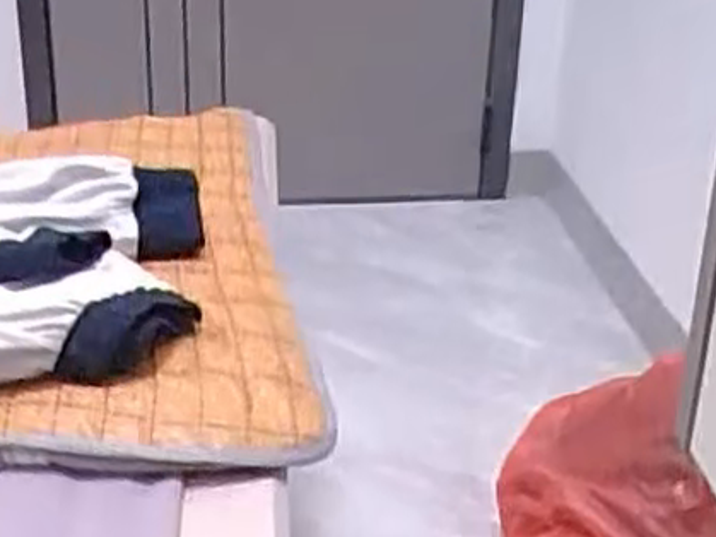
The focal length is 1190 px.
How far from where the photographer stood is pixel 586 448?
1.43m

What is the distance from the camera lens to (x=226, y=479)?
745 mm

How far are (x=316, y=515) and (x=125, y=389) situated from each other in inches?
32.19

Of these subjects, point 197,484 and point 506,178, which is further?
point 506,178

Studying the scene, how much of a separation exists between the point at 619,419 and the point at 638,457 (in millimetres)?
68

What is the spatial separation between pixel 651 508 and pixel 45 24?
4.271ft

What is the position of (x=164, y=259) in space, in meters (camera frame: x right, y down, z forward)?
(-0.155, -0.008, 0.947)

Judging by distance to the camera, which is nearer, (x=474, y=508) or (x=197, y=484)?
(x=197, y=484)

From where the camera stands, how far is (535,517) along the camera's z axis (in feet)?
4.51

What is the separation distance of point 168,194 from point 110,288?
0.572ft

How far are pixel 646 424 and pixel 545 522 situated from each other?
0.522 ft

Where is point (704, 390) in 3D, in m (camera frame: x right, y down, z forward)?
(0.175, 0.062, 0.632)

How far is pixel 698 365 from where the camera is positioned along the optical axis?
2.117 ft

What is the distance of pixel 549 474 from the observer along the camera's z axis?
1.37m

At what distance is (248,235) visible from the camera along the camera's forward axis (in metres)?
1.01

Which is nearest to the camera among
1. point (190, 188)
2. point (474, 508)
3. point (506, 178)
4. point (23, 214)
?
point (23, 214)

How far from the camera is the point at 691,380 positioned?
648 millimetres

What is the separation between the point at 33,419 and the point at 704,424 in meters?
0.40

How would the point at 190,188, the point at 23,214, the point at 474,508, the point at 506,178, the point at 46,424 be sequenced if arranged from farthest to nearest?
1. the point at 506,178
2. the point at 474,508
3. the point at 190,188
4. the point at 23,214
5. the point at 46,424

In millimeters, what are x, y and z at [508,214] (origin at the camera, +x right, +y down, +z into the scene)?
(286, -104, 2333)

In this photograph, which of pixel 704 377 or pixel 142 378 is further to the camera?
pixel 142 378

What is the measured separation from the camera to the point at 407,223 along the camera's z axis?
7.727 ft

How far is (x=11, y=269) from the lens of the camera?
32.02 inches
